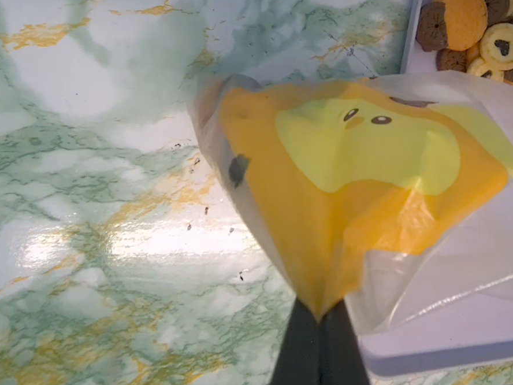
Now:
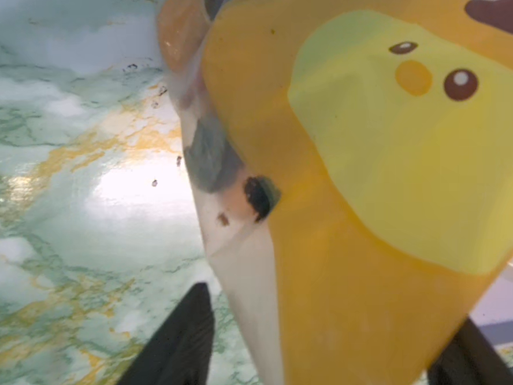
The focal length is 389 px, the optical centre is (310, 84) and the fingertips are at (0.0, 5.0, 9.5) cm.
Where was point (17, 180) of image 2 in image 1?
[99, 226]
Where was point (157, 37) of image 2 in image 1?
[193, 125]
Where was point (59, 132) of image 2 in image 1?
[128, 192]
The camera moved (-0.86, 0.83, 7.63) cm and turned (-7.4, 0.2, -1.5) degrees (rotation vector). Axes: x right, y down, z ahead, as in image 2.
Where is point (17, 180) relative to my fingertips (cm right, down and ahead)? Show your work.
In image 1: (99, 226)
Lens distortion: small
Corrected for the turn = (99, 226) rotated by (7.4, -0.2, 1.5) degrees = (102, 166)
Disparity in x = 102 - 17 = 85 px
Pixels from centre = 102 - 310 = -208 px
Depth = (focal length * move right - pixels from centre * move ahead) / disparity = (389 * (-0.86) - (-208) * 7.63) / 85 = (-334.54 - (-1587.04)) / 85 = 1252.5 / 85 = 14.7 cm
Right of the camera: about -11.1 cm
Down from the camera: about 3.4 cm
Offset = (right, down, depth) - fingertips = (-11.1, 3.4, 14.7) - (0.0, 5.0, 9.5) = (-11.1, -1.6, 5.2) cm
Is that point where the fingertips would close? no
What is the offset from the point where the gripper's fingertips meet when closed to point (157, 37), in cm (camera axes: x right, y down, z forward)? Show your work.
In image 1: (193, 125)
Lens distortion: small
Corrected for the turn = (193, 125) rotated by (7.4, -0.2, 1.5) degrees = (192, 72)
Disparity in x = 192 - 157 = 35 px
Pixels from centre = 192 - 310 = -118 px
Depth = (focal length * move right - pixels from centre * move ahead) / disparity = (389 * (-0.86) - (-118) * 7.63) / 35 = (-334.54 - (-900.34)) / 35 = 565.8 / 35 = 16.2 cm
Right of the camera = (x - centre x) * depth / focal length = (157 - 310) * 16.2 / 389 = -6.4 cm
Down from the camera = (y - centre y) * depth / focal length = (37 - 84) * 16.2 / 389 = -2.0 cm
Offset = (right, down, depth) - fingertips = (-6.4, -2.0, 16.2) - (0.0, 5.0, 9.5) = (-6.4, -7.0, 6.7) cm
Is that point where the fingertips would close? no
